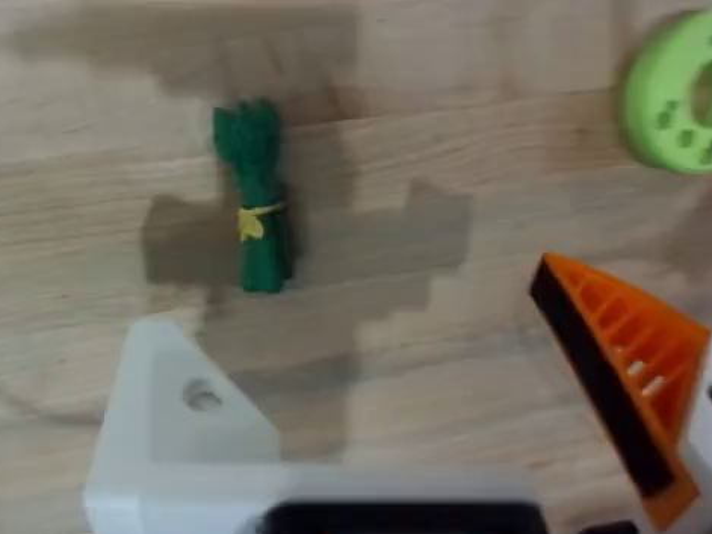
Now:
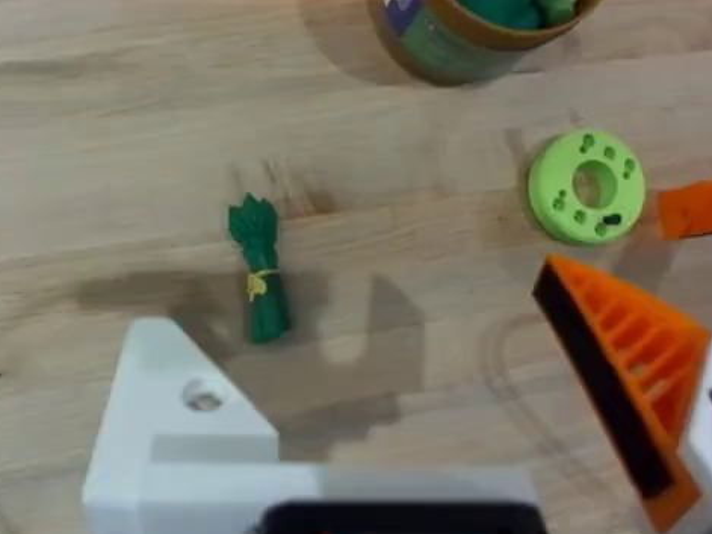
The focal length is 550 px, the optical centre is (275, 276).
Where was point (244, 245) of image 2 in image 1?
[234, 168]
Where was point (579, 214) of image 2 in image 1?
[685, 134]
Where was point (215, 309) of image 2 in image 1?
[195, 244]
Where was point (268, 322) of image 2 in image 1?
[263, 272]
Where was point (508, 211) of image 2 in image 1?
[593, 120]
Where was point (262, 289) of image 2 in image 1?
[257, 232]
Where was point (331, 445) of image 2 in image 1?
[333, 399]
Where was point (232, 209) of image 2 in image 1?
[218, 113]
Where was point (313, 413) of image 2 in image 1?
[311, 368]
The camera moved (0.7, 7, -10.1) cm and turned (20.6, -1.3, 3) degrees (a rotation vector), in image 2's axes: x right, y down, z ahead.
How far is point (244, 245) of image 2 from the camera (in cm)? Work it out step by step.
Match in image 1: (234, 168)
Lens distortion: small
Corrected for the turn = (234, 168) rotated by (-20.6, 1.3, -3) degrees = (246, 370)
Disparity in y = 370 - 245 = 125 px
Pixels from centre = 370 - 276 = 94 px
Depth = (focal length * move down - pixels from centre * move ahead) / disparity = (550 * 7 - 94 * (-10.1)) / 125 = (3850 - (-949.4)) / 125 = 4799.4 / 125 = 38.4 cm
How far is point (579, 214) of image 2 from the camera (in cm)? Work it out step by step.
Match in image 1: (685, 134)
Lens distortion: small
Corrected for the turn = (685, 134) rotated by (-20.6, 1.3, -3) degrees = (688, 313)
Disparity in x = 688 - 579 = 109 px
Pixels from centre = 688 - 275 = 413 px
Depth = (focal length * move right - pixels from centre * move ahead) / disparity = (550 * 0.7 - 413 * (-10.1)) / 109 = (385 - (-4171.3)) / 109 = 4556.3 / 109 = 41.8 cm
